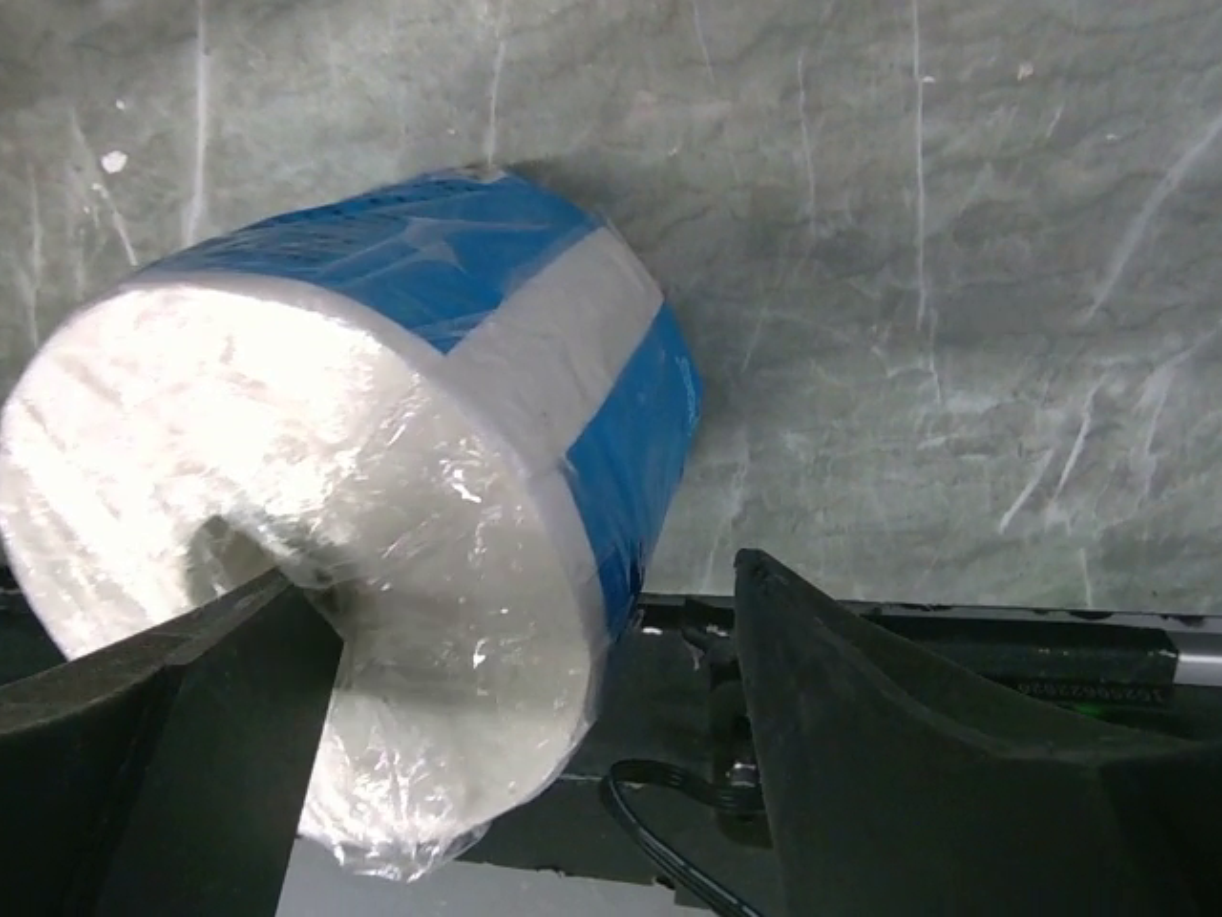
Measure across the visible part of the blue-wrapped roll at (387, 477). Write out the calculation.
Actual size ≈ 8.6 cm
Opposite edges: (125, 283), (612, 645)
Size in pixels = √((612 - 125)² + (645 - 283)²) = 607 px
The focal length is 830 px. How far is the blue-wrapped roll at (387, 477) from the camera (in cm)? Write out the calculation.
Distance from the camera = focal length × actual size / size in pixels = 830 × 8.6 / 607 = 11.8 cm
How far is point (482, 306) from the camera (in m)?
0.13
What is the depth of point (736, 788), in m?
0.26
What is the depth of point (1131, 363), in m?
0.18
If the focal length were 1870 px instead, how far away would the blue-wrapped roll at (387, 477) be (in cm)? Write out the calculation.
Distance from the camera = focal length × actual size / size in pixels = 1870 × 8.6 / 607 = 26.5 cm
